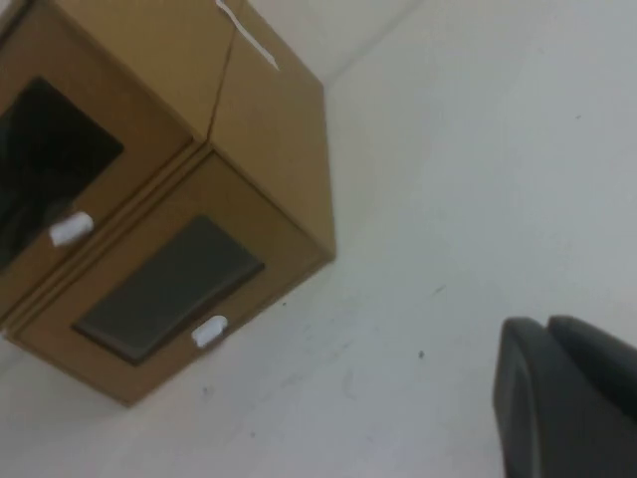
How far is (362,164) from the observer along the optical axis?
0.586 metres

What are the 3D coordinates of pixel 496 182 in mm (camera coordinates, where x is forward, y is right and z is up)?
(424, 130, 44)

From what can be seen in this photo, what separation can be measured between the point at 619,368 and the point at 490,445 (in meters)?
0.231

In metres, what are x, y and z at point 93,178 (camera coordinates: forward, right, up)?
(0.462, -0.166, 0.051)

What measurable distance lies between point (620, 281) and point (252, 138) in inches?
12.18

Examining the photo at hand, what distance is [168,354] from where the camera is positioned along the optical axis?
0.581 metres

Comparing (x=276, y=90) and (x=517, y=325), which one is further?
(x=276, y=90)

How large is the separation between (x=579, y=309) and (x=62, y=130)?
361 mm

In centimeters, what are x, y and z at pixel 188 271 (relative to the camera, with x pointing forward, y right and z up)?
(52.0, -10.5, -2.2)

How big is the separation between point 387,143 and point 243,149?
16.0 cm

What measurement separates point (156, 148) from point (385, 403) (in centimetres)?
24.5

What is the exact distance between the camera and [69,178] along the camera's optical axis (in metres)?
0.463

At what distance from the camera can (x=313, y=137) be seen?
2.108 feet

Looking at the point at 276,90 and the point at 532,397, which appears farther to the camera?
the point at 276,90

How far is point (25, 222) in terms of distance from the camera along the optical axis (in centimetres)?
48.6

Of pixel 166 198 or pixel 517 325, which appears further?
pixel 166 198

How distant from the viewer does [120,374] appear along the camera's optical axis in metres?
0.594

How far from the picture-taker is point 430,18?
694 mm

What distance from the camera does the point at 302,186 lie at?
538mm

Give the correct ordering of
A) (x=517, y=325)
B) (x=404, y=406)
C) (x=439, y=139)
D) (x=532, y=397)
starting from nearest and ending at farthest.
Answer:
(x=532, y=397) → (x=517, y=325) → (x=404, y=406) → (x=439, y=139)

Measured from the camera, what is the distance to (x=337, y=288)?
19.11 inches

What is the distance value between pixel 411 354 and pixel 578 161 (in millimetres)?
160

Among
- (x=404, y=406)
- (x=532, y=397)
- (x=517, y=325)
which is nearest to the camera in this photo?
(x=532, y=397)
